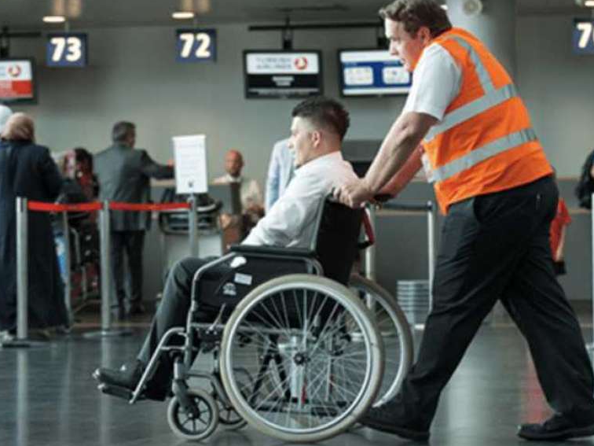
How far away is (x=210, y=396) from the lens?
6035 millimetres

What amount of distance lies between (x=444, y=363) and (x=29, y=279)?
6233mm

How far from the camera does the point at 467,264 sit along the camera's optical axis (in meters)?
5.91

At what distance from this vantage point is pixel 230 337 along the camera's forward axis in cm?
592

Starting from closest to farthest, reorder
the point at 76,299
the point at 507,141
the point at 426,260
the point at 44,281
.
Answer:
the point at 507,141, the point at 44,281, the point at 76,299, the point at 426,260

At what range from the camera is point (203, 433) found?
19.7 ft

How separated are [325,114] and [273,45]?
1199cm

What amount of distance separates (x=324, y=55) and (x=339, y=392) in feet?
40.9

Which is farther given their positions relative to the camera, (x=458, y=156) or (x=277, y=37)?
(x=277, y=37)

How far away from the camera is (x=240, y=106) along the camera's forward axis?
1849 centimetres

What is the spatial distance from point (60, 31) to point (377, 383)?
12.8 metres

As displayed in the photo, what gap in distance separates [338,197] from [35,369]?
3965mm

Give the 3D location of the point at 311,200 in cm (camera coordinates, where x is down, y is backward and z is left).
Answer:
(-8, -627, -5)

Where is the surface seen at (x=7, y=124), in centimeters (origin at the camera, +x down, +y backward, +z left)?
(-66, -1146, 194)

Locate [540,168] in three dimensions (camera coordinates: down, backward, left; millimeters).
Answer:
(-189, -5990, -849)

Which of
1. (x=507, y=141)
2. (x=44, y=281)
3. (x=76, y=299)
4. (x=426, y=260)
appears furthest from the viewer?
(x=426, y=260)

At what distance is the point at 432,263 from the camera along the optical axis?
509 inches

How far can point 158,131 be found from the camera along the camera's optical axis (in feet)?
60.9

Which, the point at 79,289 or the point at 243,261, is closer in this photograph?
the point at 243,261

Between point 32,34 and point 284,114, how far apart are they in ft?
9.21

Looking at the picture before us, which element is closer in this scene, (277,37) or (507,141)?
(507,141)

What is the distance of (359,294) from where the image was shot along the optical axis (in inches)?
270

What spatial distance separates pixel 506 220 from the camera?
5.89m
